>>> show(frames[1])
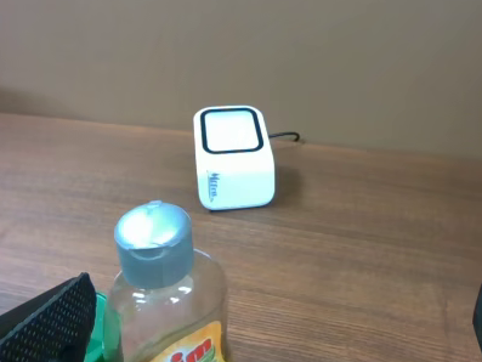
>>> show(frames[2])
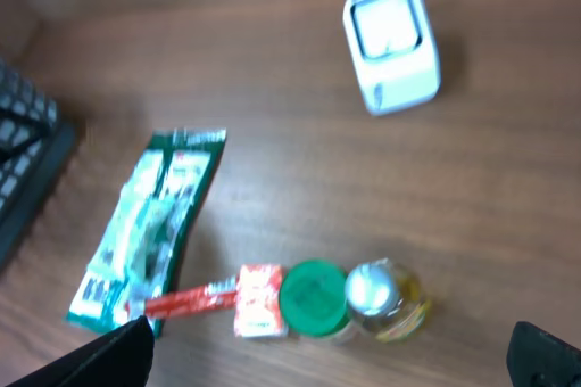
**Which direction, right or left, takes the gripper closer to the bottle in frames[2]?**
right

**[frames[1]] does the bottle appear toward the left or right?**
left

